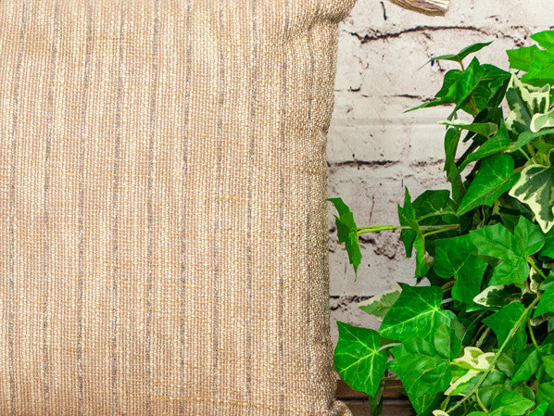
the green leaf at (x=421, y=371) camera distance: 1.37 m
